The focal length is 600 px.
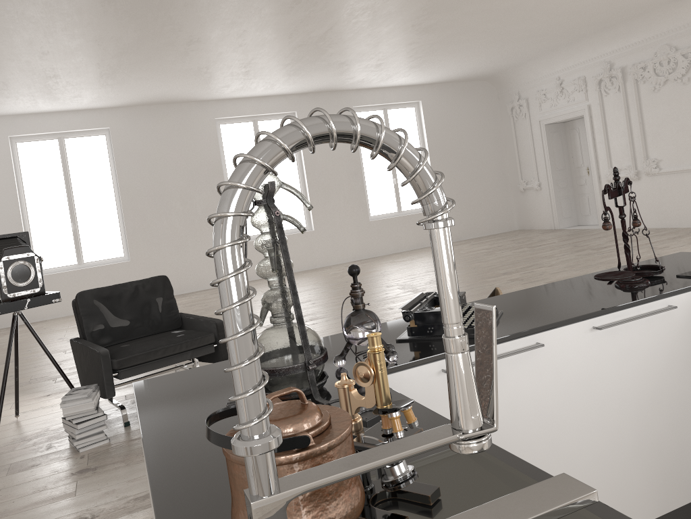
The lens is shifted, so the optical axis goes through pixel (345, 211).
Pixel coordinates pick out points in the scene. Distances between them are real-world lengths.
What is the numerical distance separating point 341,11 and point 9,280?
5189mm

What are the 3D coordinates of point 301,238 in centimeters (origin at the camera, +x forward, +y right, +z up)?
(1295, -95, -59)

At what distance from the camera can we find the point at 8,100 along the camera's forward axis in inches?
386

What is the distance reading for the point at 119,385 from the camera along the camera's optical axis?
4694 millimetres

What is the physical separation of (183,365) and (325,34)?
547cm

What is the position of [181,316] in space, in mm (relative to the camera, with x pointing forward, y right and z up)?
(5341, -1465, -938)

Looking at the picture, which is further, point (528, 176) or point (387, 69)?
point (528, 176)

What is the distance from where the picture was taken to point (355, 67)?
36.9 ft

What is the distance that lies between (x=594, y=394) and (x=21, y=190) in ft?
37.4

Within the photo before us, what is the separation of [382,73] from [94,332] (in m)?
8.65

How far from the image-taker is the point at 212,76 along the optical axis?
33.5 ft

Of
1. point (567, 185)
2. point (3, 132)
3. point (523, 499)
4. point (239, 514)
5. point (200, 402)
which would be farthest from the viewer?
point (567, 185)

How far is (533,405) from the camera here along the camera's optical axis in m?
1.97

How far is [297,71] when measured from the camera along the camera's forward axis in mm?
10812

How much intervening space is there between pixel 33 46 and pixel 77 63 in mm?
1015

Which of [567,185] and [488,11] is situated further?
[567,185]

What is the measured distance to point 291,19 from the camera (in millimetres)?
7797

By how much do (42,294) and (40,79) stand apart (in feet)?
18.0

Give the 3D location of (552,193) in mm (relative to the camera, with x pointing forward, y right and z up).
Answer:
(13709, 4753, 415)

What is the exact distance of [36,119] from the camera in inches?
438

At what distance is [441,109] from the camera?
14373 mm

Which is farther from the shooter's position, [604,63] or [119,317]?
[604,63]

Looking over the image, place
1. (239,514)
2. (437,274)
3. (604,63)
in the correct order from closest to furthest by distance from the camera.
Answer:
1. (437,274)
2. (239,514)
3. (604,63)
